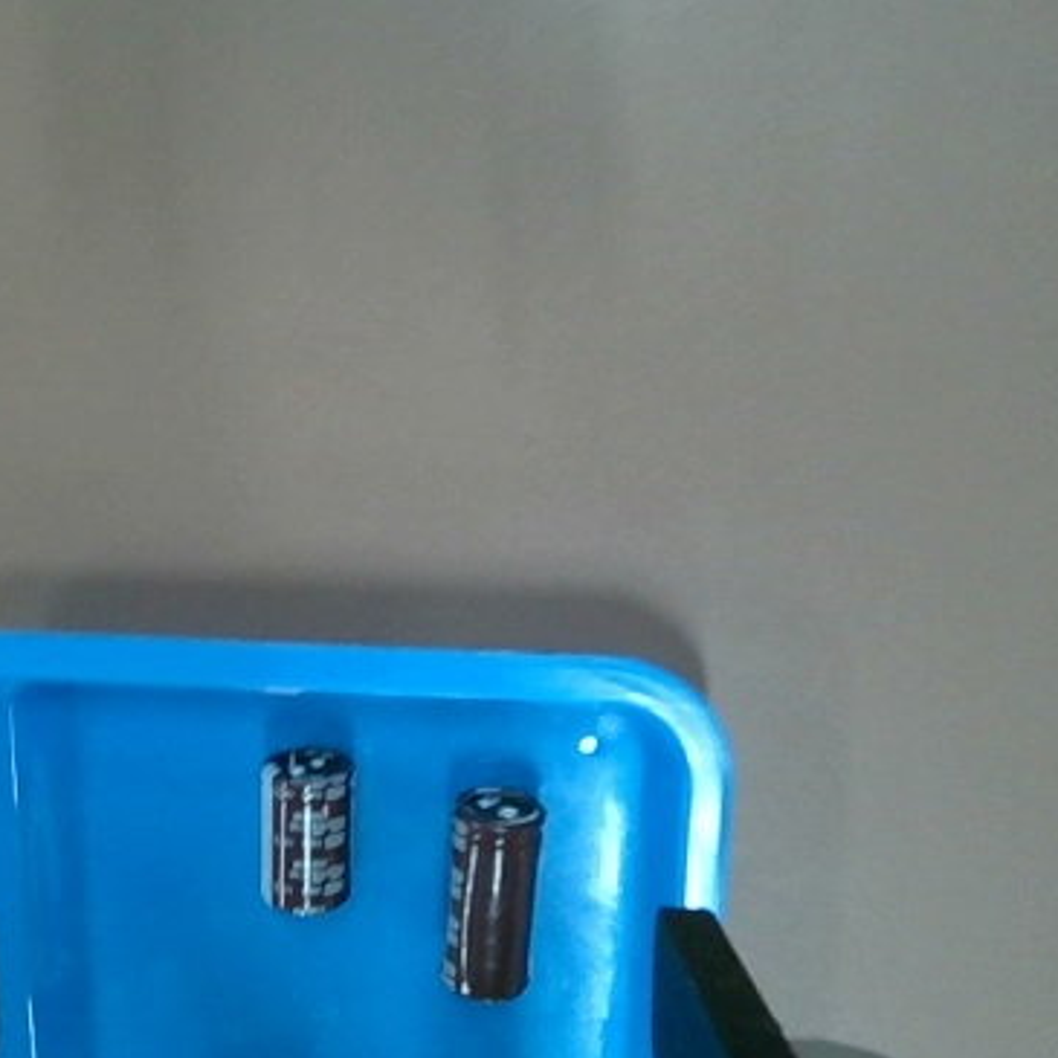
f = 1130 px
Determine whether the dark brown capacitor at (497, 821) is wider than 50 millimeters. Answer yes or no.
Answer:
no
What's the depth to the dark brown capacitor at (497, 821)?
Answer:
348 millimeters from the camera.
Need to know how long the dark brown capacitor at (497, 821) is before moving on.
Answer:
Estimated 66 millimeters.
